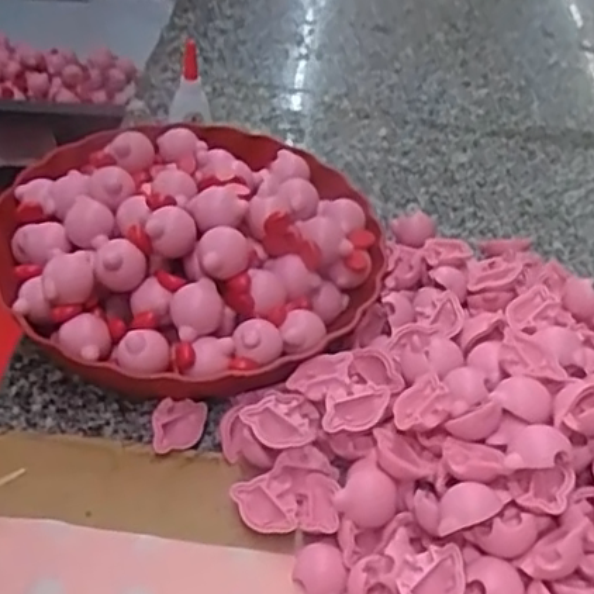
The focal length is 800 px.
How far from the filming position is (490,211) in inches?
24.57

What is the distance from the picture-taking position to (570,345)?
1.390ft

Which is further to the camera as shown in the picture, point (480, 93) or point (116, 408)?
point (480, 93)

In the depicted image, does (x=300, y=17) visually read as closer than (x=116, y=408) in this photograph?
No

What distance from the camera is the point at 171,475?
1.381 feet

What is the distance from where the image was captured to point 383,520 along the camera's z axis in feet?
1.273

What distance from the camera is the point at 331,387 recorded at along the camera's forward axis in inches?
16.58

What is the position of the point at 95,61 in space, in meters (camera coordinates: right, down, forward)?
(-0.279, -0.325, 1.111)

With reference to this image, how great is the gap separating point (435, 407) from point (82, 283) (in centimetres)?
19.9

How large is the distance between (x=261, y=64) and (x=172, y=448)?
0.427 m

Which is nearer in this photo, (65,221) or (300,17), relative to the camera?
(65,221)

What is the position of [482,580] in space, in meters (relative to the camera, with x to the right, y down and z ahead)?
(0.081, 0.125, 0.352)

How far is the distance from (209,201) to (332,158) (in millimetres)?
212

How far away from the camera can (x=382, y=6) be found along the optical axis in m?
0.832

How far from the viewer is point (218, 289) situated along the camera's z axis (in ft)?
1.453

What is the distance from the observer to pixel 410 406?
39.8 cm

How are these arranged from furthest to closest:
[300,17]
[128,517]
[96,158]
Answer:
[300,17], [96,158], [128,517]

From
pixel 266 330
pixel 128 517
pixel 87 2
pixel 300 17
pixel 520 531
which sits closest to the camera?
pixel 520 531

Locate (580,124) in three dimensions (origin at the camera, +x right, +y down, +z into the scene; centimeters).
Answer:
(24.8, -15.0, 72.5)

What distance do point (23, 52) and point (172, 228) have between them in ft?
2.449

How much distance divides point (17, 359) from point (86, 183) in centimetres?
11.3

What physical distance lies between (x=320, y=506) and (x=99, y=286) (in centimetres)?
17.0

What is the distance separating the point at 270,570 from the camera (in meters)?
0.385
